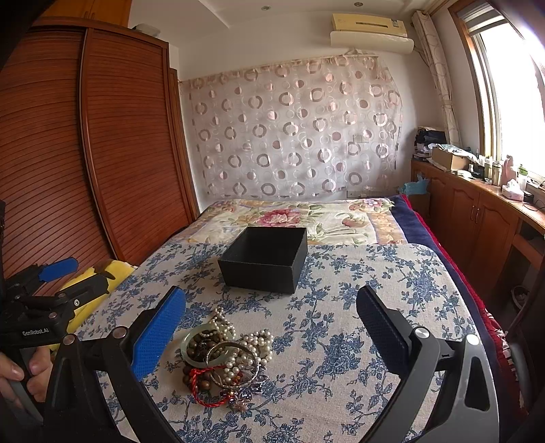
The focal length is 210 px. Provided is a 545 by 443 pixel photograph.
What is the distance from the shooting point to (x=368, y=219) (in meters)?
1.17

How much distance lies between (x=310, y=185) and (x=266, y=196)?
1.635ft

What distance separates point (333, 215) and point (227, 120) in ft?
5.18

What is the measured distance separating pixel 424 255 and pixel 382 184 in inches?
75.46

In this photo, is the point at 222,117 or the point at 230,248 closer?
the point at 230,248

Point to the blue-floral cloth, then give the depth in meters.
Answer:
(341,340), 0.231 meters

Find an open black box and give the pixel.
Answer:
(264, 259)

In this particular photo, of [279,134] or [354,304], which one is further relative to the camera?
[279,134]

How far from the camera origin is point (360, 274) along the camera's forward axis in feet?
1.11

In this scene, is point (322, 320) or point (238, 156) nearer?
point (322, 320)

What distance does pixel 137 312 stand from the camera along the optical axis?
12.10 inches

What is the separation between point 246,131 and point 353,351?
7.269ft

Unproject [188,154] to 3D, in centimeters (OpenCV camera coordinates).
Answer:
(-99.4, -90.2, 226.1)

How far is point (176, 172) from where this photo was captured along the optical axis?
1.33 metres

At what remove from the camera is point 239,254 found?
0.40 metres

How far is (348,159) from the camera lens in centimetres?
197.2

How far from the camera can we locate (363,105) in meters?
1.68

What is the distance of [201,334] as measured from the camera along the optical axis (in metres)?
0.25

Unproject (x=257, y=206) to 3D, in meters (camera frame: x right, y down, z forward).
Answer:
(-0.110, -0.174, 1.566)
